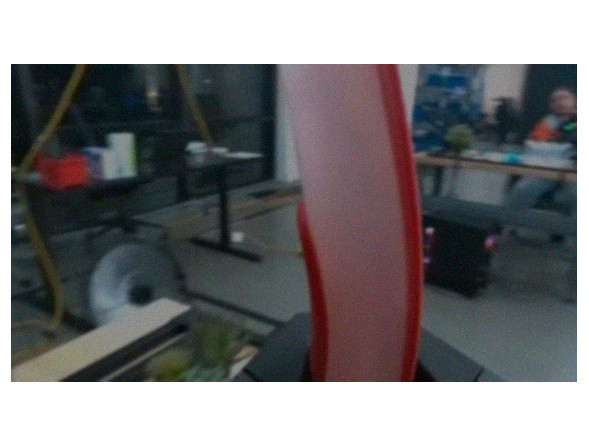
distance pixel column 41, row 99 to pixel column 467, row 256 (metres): 3.0
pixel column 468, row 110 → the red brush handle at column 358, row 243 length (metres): 4.3
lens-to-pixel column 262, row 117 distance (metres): 5.4
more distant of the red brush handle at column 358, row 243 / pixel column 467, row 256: pixel column 467, row 256
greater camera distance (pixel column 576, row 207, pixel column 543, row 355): pixel column 576, row 207
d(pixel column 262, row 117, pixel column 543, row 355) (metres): 4.1
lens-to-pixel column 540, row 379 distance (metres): 2.0
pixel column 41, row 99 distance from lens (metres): 3.0
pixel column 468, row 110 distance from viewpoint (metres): 3.9
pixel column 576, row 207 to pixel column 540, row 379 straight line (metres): 1.3
